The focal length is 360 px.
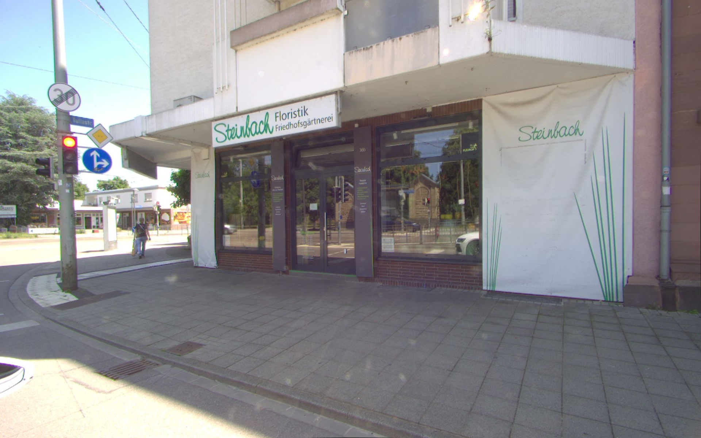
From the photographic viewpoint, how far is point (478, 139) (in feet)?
20.9

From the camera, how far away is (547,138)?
18.9 ft

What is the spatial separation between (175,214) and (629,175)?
6364 cm

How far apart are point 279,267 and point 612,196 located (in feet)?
21.7

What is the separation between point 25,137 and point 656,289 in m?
66.1

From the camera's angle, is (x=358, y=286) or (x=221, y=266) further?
(x=221, y=266)

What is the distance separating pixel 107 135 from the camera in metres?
8.56

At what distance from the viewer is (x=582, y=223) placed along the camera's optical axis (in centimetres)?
554

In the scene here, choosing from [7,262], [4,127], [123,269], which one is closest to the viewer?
[123,269]

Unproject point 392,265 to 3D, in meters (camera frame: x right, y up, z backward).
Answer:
(0.84, -0.78, -7.24)

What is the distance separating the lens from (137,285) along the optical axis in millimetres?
8100

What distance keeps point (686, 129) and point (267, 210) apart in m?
9.42

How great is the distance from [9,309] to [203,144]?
5245 millimetres

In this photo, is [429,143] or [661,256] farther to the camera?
[429,143]

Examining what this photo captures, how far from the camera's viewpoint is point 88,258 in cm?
1452

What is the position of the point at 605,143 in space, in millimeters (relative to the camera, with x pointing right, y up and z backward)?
(3808, 1174, -5367)

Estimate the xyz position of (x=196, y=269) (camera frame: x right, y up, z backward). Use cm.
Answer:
(-422, -116, -979)

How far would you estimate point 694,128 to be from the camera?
192 inches

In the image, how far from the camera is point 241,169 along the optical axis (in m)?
10.6

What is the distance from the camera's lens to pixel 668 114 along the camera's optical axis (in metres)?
4.89

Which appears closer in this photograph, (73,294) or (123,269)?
(73,294)

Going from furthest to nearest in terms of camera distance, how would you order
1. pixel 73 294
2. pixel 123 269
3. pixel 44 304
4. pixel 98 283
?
pixel 123 269 > pixel 98 283 > pixel 73 294 > pixel 44 304

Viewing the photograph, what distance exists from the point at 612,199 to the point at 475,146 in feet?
7.23
